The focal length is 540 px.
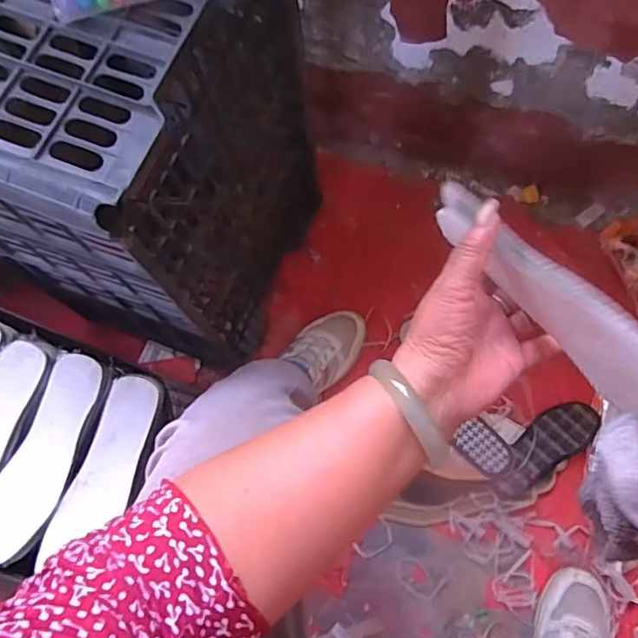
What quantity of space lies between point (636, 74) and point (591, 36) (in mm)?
85

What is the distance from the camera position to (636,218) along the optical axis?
892mm

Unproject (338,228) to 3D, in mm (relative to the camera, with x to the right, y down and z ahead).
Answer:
(39, -154, 949)

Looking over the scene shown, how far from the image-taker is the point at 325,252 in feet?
3.080

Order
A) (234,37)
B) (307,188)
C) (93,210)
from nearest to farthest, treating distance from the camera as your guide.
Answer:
(93,210) → (234,37) → (307,188)

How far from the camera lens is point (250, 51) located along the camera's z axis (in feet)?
1.851

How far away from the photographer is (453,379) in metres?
0.317

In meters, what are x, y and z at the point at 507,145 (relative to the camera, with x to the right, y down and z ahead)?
(0.311, -0.278, 0.869)

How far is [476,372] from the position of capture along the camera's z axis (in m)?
0.325

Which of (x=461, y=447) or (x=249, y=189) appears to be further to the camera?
(x=461, y=447)

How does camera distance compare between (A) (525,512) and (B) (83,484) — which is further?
(A) (525,512)

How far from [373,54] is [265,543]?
0.709m

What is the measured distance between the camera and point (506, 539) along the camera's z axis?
28.52 inches

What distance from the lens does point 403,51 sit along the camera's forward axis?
757mm

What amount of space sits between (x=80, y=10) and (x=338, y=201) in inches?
20.97

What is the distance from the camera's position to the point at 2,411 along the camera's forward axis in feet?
2.119

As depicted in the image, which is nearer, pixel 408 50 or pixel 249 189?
pixel 249 189

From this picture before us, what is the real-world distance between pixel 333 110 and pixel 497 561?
0.768 m

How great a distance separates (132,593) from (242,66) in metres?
0.484

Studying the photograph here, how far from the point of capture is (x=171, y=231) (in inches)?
20.99

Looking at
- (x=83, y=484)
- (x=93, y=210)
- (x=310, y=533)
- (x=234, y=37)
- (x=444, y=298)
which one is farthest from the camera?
(x=83, y=484)

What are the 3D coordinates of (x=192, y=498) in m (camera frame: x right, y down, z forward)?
(-0.067, 0.099, 0.292)

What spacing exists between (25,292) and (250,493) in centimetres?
75.2
